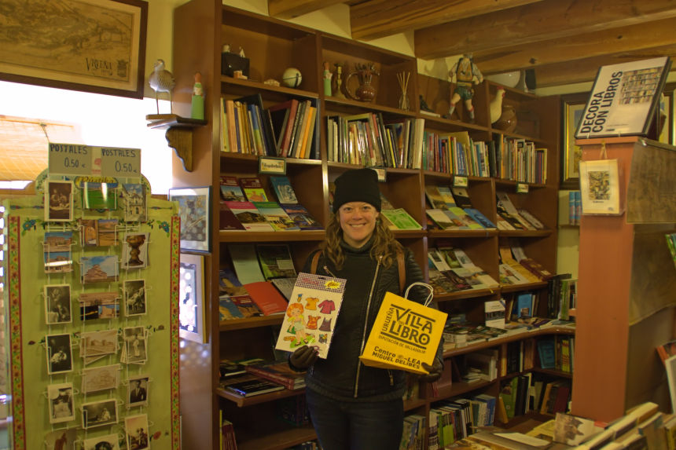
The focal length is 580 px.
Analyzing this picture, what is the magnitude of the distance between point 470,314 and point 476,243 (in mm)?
521

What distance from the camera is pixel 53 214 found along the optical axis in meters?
1.93

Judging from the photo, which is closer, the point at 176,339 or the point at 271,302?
the point at 176,339

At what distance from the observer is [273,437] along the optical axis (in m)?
2.77

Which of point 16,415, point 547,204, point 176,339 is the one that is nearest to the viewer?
point 16,415

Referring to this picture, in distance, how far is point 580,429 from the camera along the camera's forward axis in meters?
1.65

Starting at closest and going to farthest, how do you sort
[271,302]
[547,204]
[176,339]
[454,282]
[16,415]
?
[16,415] → [176,339] → [271,302] → [454,282] → [547,204]

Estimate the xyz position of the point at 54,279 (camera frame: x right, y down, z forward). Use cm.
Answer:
(-96, 18, 195)

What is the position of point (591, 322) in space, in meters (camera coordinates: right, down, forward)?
(0.78, 0.30, 1.77)

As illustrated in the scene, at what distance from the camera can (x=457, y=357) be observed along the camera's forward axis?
401 cm

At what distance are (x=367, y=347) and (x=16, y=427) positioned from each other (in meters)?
1.16

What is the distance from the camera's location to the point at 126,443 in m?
2.08

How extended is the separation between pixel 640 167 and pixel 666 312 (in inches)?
24.3

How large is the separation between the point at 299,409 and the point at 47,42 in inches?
79.6

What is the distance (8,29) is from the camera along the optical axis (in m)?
2.26

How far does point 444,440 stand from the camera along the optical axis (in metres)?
3.54

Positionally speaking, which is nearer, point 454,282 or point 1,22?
point 1,22

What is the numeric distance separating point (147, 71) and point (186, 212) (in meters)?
0.68

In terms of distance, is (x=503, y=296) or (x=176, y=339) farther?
(x=503, y=296)

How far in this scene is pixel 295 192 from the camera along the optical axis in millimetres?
3146

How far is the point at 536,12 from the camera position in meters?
3.37

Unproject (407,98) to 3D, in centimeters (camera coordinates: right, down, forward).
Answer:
(43, -79, 360)

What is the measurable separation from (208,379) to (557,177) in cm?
343
